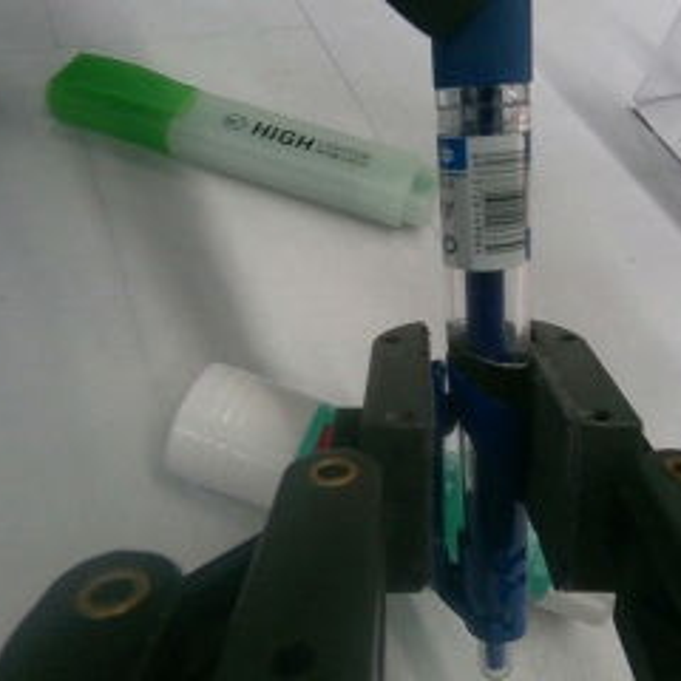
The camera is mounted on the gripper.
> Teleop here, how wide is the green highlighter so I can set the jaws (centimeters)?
2.2 cm
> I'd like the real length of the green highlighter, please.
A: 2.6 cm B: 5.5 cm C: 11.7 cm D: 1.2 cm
C
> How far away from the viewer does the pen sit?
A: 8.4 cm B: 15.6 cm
A
